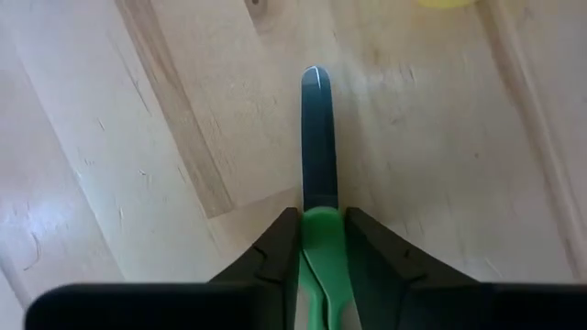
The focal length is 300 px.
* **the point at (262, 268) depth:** 63 mm.
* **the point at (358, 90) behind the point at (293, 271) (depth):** 22 mm.
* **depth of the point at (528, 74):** 89 mm.
